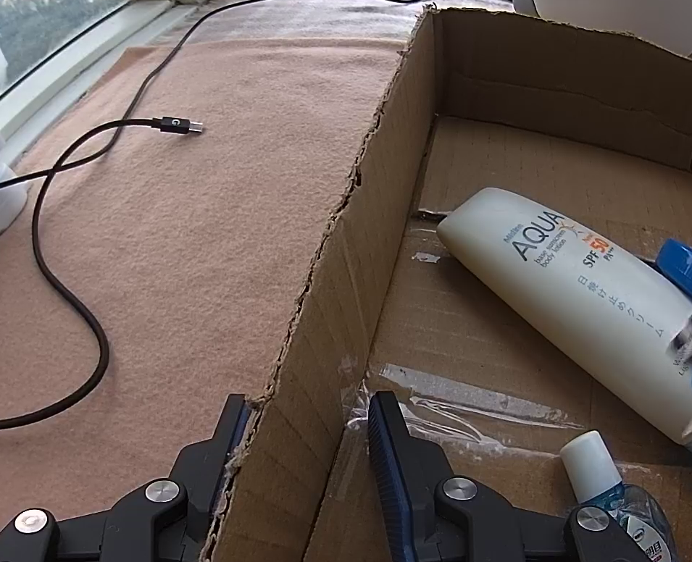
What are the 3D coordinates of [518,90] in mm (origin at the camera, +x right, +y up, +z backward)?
(88, 95, -198)

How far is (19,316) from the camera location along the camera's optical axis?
168 millimetres

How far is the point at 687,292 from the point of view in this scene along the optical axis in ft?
0.385

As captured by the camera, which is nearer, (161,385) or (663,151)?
(161,385)

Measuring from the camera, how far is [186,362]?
0.150 metres

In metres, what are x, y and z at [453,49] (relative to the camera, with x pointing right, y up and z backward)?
(0.054, 0.112, -0.192)

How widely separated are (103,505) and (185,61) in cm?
31.6

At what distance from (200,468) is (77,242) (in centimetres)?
16.5

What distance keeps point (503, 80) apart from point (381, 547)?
0.206m

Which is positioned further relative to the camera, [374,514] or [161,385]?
[161,385]

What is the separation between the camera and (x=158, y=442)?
132 millimetres

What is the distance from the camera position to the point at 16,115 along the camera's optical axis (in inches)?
10.34

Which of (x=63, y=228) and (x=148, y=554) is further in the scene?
(x=63, y=228)

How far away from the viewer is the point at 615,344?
4.51 inches

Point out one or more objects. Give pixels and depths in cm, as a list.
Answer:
- small eye-drop bottle (609,491): 9.3 cm

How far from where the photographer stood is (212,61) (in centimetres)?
29.9

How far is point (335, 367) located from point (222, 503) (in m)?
0.051

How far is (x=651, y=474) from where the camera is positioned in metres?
0.107
